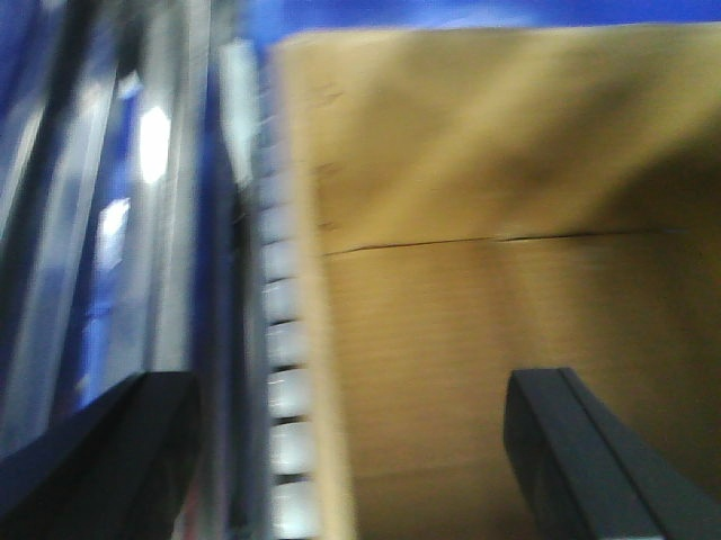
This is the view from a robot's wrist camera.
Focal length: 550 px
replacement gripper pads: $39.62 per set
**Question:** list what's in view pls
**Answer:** open cardboard box, shiny metallic bars, row of silvery rounded bumps, blue surface, two dark gripper fingers

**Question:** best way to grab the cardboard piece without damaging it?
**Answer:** pinch the edge gently, don't crush it

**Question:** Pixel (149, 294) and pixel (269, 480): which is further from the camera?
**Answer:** pixel (149, 294)

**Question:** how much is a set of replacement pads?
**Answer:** $39.62

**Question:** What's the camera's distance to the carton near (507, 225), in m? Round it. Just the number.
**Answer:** 0.42

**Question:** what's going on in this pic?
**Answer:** Blurry close-up of two dark gripper fingers over an open brown cardboard box, with shiny metallic bars and blue surfaces next to it.

